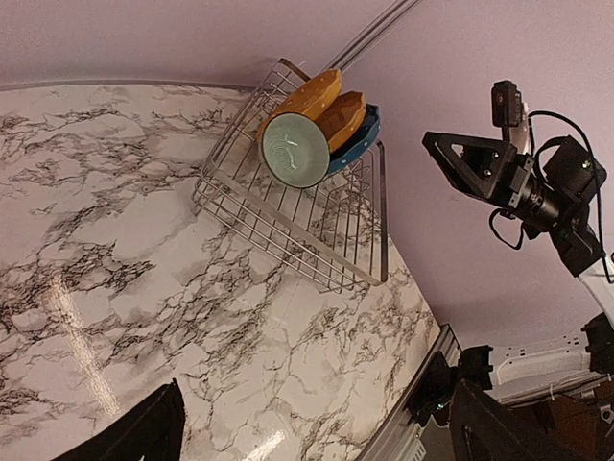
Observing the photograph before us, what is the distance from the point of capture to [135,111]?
1.419 ft

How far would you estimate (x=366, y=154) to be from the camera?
0.796 m

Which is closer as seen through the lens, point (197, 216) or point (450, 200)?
point (197, 216)

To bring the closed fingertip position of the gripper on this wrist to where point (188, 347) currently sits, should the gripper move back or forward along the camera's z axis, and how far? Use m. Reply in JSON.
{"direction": "forward", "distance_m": 0.248}

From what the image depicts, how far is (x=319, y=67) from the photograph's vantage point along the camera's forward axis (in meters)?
0.765

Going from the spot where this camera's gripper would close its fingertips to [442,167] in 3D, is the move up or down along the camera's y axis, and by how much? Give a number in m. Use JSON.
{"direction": "up", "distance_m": 0.131}

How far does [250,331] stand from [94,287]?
204 mm

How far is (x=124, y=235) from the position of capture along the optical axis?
1.136 ft

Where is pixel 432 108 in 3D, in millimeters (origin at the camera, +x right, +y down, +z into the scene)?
(275, -297, 676)

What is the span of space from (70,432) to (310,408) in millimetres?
305

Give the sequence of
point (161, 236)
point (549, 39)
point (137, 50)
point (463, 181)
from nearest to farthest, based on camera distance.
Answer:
point (463, 181), point (161, 236), point (137, 50), point (549, 39)

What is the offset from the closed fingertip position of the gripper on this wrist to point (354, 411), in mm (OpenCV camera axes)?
(63, 219, 360)

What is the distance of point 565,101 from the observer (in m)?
0.485

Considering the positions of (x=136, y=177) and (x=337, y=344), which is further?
(x=337, y=344)

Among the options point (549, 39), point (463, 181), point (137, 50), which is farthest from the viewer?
point (549, 39)

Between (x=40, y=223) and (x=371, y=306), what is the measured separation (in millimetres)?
550

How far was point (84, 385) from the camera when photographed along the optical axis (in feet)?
0.796

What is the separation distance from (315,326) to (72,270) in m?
0.347

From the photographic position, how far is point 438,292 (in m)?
0.772

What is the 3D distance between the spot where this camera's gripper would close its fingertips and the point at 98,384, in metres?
0.286

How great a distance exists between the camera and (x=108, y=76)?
42.4 cm

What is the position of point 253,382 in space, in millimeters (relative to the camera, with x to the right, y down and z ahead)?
(-74, 183, 374)

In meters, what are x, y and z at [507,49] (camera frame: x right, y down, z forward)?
(0.418, -0.401, 0.528)

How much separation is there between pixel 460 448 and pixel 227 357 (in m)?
0.335

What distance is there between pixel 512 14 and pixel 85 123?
82.8 cm

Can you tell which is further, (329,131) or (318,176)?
(329,131)

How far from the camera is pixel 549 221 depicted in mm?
324
